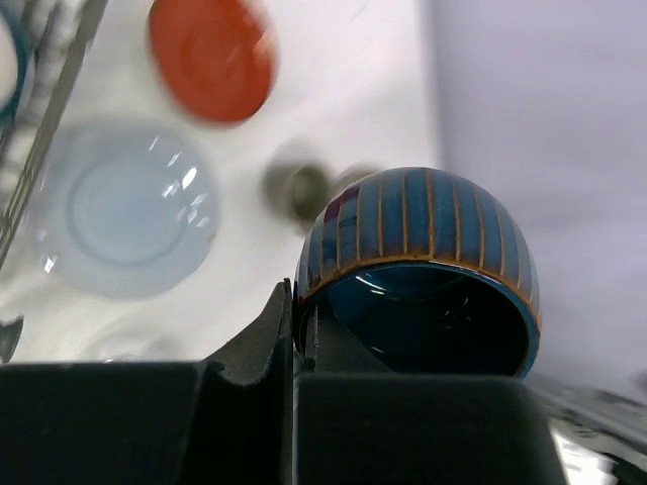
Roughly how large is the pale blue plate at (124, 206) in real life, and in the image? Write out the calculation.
Actual size ≈ 14.9 cm
Edges: (101, 293), (150, 123)
Size in the image = √((150 − 101)² + (293 − 123)²) = 177 px
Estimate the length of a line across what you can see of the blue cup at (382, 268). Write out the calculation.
Actual size ≈ 7.2 cm
Edges: (299, 265), (536, 275)
Size in the image = √((536 − 299)² + (275 − 265)²) = 237 px
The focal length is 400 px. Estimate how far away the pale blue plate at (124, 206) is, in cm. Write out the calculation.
Depth = focal length × actual size / size in the image = 400 × 14.9 / 177 = 33.7 cm
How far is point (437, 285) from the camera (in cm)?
15.6
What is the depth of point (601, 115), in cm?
46.9
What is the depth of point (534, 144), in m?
0.540
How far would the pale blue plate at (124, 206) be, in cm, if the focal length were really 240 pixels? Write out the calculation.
Depth = focal length × actual size / size in the image = 240 × 14.9 / 177 = 20.2 cm
